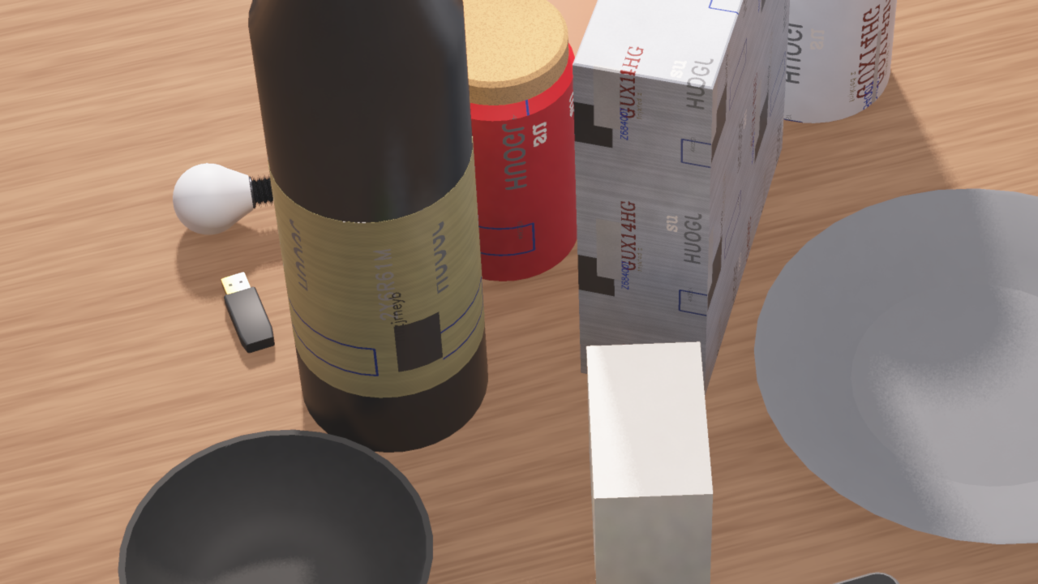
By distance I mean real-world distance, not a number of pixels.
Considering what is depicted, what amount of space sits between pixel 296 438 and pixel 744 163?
241mm

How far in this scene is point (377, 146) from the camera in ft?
3.642

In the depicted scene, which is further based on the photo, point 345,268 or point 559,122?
point 559,122

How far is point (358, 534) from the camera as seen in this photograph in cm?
121.8

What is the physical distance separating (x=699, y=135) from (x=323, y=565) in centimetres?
25.6

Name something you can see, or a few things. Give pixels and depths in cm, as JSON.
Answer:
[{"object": "box", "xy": [673, 164], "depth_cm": 116.3}, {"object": "jar", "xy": [521, 135], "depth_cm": 124.6}]

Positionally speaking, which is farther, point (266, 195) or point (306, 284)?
point (266, 195)

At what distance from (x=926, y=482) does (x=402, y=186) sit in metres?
0.282

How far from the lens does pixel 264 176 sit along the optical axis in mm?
1379

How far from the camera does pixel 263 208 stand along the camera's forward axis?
136.4cm

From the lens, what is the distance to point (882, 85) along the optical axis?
139.0cm

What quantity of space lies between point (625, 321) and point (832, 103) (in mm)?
197

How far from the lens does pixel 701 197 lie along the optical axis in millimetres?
1174

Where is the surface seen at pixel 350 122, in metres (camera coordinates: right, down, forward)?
(-0.067, -0.068, 1.099)

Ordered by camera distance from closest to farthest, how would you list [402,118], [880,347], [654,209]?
[402,118]
[654,209]
[880,347]

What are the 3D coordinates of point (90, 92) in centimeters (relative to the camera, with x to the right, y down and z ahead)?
(-22.3, -10.3, 142.3)

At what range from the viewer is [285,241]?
118.5cm

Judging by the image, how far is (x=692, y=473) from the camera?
1150mm
